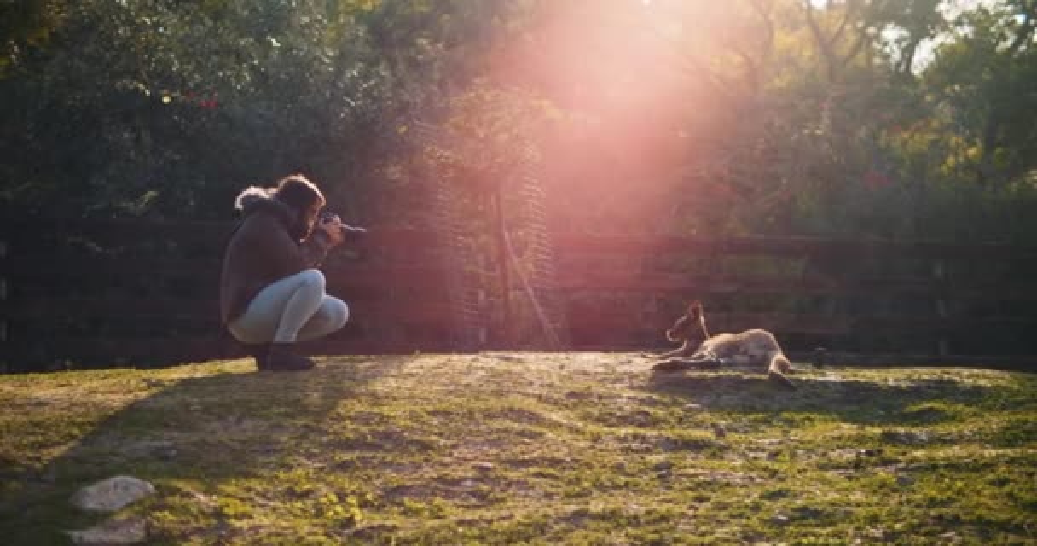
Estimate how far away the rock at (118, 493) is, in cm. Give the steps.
Edges: (74, 506), (150, 482)
Physical size ≈ 37.9 cm
Apparent size = √((150 - 74)² + (506 - 482)²) = 80 px
Focal length ≈ 1270 px
Depth = focal length × physical size / apparent size = 1270 × 37.9 / 80 = 601.7 cm
